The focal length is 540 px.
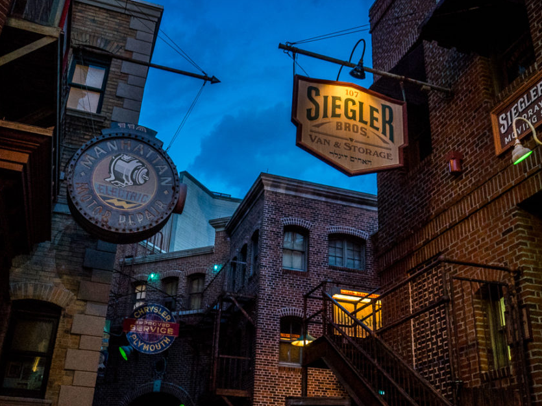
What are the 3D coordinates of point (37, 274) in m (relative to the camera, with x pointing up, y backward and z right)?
(-1.29, -9.89, -4.23)

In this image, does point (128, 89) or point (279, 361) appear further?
point (279, 361)

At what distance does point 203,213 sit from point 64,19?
29.4 meters

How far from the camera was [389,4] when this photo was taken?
38.0 feet

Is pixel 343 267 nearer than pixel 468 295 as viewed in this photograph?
No

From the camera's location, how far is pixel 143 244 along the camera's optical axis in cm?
3063

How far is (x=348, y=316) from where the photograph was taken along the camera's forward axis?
8.74 meters

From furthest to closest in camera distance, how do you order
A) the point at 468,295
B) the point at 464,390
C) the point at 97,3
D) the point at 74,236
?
1. the point at 97,3
2. the point at 74,236
3. the point at 468,295
4. the point at 464,390

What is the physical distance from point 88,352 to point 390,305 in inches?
214

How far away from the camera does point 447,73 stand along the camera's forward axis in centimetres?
911

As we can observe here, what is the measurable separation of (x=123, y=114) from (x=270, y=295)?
31.1ft

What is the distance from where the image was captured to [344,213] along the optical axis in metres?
21.6

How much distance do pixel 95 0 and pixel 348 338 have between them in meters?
9.87

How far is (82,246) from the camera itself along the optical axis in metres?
10.4

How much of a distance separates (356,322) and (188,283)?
19551 mm

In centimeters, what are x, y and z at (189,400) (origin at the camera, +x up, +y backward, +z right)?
(-852, -2325, -349)

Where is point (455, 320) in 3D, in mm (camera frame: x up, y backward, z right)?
(-1392, -6278, 2178)

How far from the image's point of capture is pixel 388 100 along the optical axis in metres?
8.63

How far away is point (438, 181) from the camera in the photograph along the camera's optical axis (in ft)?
28.3

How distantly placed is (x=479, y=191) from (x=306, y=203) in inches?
541

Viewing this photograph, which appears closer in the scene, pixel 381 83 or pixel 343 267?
pixel 381 83

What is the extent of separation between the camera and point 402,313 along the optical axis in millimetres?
9011

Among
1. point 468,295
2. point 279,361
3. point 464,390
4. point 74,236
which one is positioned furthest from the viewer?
point 279,361
